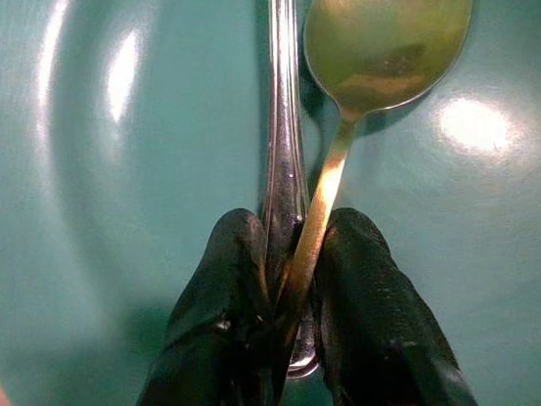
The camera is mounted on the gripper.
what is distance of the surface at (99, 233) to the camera It's about 0.108 meters away.
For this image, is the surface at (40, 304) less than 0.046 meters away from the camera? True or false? false
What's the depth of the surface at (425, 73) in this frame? Maybe 0.097 meters.
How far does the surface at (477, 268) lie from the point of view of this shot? About 0.095 meters.
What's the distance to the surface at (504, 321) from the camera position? The camera is 0.094 meters from the surface at (504, 321).
